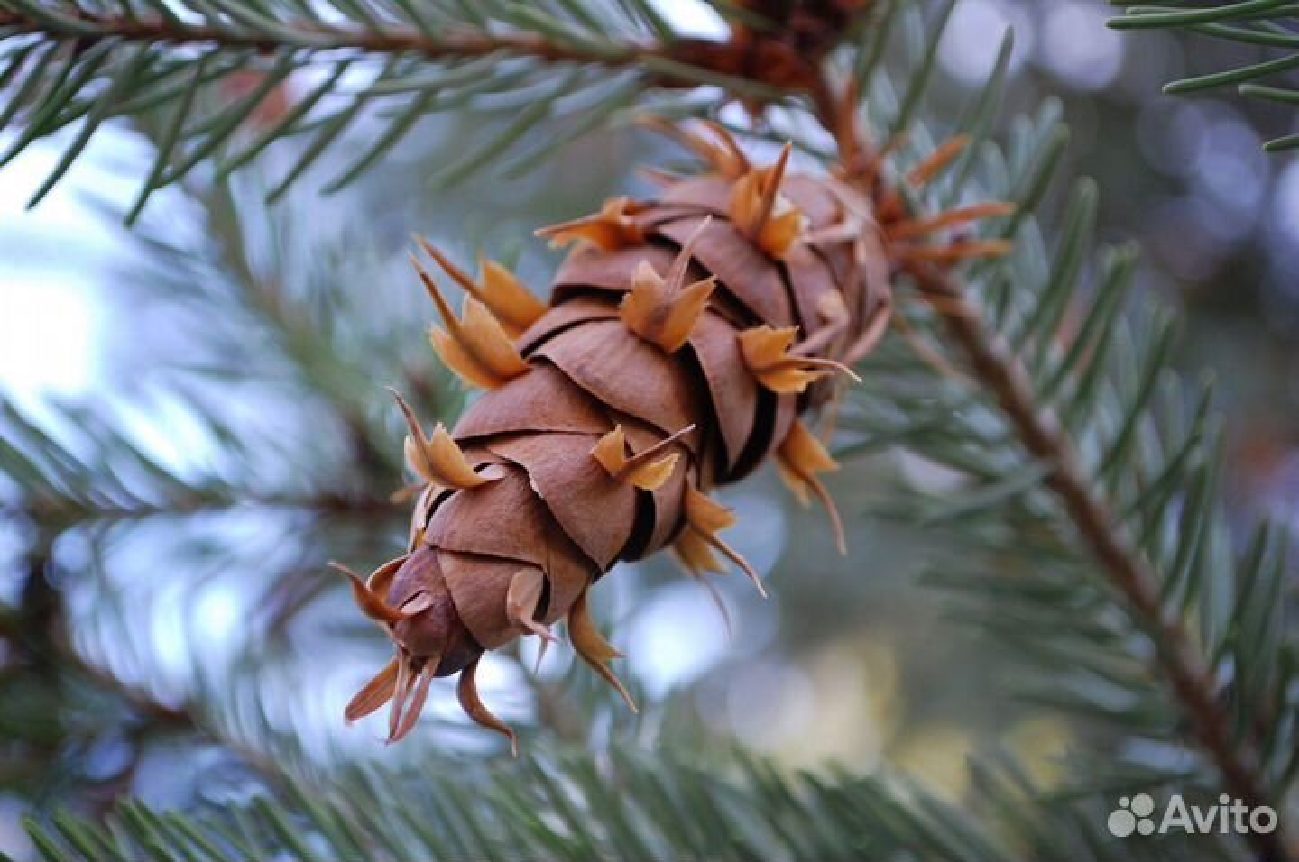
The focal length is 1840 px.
length (the pine cone at column 623, row 413)	5.5 centimetres.
closer to camera (the brown twig at column 1085, row 513 vs the pine cone at column 623, row 413)	The pine cone.
the brown twig at column 1085, row 513 est. width	0.4 centimetres.
est. distance the brown twig at column 1085, row 513 to the pine cone at column 623, row 413	6.9 centimetres.
